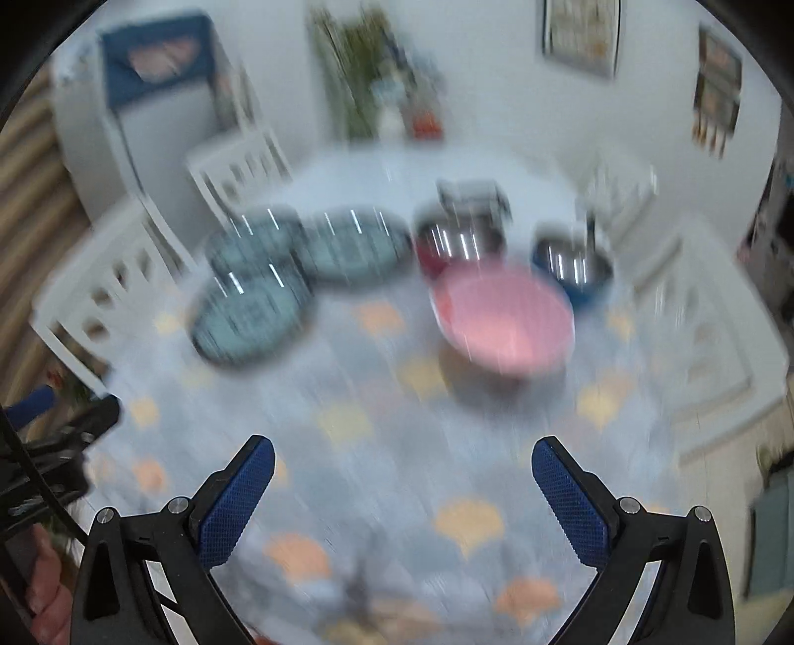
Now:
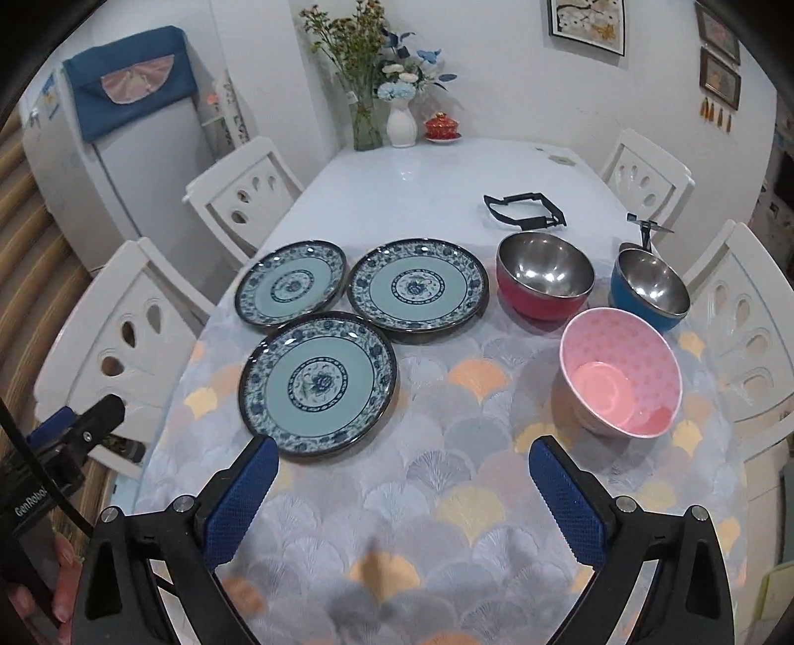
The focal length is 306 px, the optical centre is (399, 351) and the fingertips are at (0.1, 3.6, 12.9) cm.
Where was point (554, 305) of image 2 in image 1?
[459, 266]
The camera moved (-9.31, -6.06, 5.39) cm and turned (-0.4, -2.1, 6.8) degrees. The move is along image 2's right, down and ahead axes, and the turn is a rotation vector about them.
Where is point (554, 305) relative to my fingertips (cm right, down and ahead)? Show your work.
In image 1: (459, 266)
Lens distortion: too large to triangulate
Depth: about 28.0 cm
Right of the camera: about 15.8 cm
Down from the camera: about -4.7 cm
Offset = (right, down, depth) - fingertips = (15.8, -4.7, 28.0) - (0.1, 3.6, 12.9) = (15.7, -8.3, 15.1) cm
Would the fingertips close on that exact spot? no
